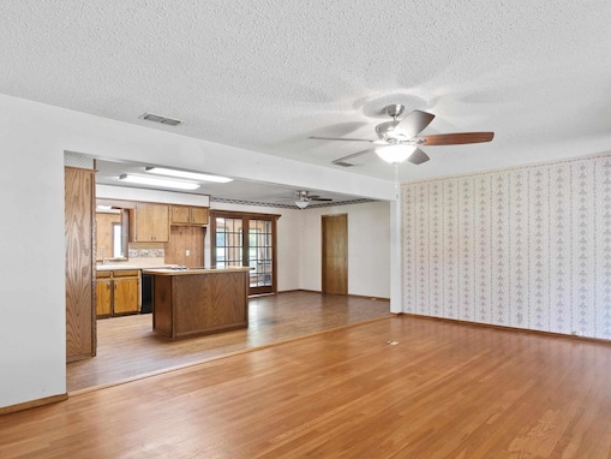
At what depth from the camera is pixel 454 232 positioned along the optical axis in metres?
5.80

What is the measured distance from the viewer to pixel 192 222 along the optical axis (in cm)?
787

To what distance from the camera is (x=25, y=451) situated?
2.31 meters

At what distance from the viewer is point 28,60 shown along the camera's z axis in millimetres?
2470

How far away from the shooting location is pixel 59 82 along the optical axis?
276 centimetres

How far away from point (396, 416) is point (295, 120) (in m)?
2.62

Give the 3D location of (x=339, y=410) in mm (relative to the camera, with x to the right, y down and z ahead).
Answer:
(259, 1363, 2710)

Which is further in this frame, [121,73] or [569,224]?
[569,224]

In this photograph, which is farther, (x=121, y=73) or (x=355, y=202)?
(x=355, y=202)

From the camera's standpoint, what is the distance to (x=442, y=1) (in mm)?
1775

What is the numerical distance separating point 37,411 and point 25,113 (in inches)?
90.8

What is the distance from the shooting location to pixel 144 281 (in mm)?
6840

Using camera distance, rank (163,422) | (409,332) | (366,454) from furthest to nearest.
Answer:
1. (409,332)
2. (163,422)
3. (366,454)

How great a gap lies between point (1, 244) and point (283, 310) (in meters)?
4.72

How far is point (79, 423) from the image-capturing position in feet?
8.74

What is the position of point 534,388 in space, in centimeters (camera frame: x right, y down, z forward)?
(199, 138, 301)

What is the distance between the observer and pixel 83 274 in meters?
4.27

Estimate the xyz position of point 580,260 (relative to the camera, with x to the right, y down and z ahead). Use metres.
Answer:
(3.62, 0.40, 4.59)

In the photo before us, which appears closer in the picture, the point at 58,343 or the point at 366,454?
the point at 366,454

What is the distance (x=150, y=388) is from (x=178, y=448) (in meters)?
1.17

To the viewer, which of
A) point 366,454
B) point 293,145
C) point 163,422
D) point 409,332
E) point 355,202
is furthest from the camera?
point 355,202

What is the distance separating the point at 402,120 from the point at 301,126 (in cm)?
120

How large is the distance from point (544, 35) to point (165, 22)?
207 centimetres
